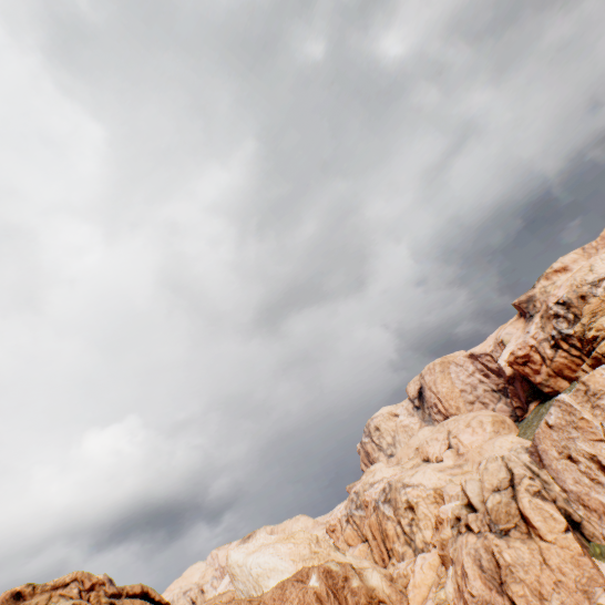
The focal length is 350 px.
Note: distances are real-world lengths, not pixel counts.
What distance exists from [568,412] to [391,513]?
55.5 m

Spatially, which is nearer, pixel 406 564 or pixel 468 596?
pixel 468 596

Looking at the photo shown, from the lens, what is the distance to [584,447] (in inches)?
934

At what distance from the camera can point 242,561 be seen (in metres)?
58.9

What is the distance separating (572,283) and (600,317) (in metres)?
52.6

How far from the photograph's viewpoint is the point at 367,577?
50206 millimetres

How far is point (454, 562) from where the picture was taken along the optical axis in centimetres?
2838

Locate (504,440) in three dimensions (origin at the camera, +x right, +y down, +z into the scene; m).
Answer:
(38.48, 26.07, 68.16)

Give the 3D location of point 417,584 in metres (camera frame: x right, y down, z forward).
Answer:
(16.35, 40.02, 51.98)

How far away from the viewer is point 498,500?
85.2 feet

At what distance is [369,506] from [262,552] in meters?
30.8

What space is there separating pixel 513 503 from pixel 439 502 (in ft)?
153

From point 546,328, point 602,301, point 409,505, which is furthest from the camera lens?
point 546,328

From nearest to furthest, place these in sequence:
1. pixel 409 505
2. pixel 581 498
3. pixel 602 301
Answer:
pixel 581 498
pixel 602 301
pixel 409 505

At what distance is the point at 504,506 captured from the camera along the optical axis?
25.6 meters

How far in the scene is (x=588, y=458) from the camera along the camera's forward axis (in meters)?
23.5

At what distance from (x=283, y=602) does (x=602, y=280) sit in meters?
73.6

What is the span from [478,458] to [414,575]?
2628 cm

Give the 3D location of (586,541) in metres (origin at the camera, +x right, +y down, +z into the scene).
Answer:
(17.70, 14.81, 22.52)

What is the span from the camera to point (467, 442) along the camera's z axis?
79.8 meters

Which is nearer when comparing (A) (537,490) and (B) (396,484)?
(A) (537,490)

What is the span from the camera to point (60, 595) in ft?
120

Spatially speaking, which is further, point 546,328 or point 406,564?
point 546,328
